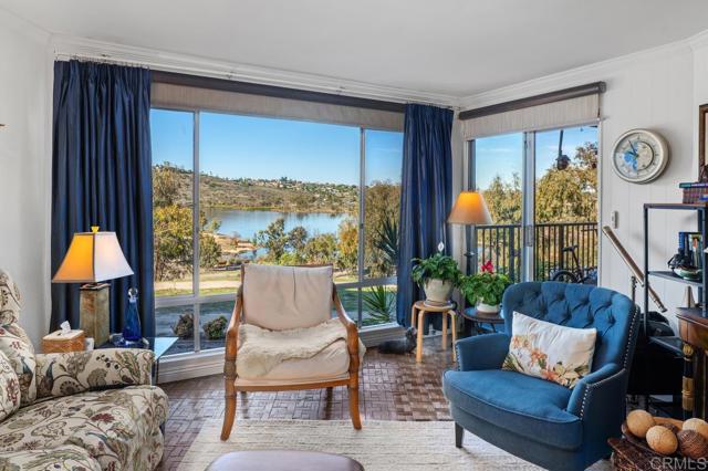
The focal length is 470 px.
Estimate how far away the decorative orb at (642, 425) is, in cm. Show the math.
Opposite edges: (625, 423), (655, 423)
Actual span ≈ 11.2 cm
Span in pixels = 655 - 625 = 30 px
Distance = focal length * actual span / span in pixels = 470 * 11.2 / 30 = 175.5 cm
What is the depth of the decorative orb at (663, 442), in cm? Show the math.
Opposite edges: (645, 440), (677, 440)
Actual span ≈ 11.4 cm
Span in pixels = 677 - 645 = 32 px
Distance = focal length * actual span / span in pixels = 470 * 11.4 / 32 = 167.4 cm
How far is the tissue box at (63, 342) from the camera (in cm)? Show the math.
Opposite edges: (41, 342), (85, 340)
Actual span ≈ 22.9 cm
Span in pixels = sqrt((85 - 41)^2 + (342 - 340)^2) = 44 px
Distance = focal length * actual span / span in pixels = 470 * 22.9 / 44 = 244.6 cm
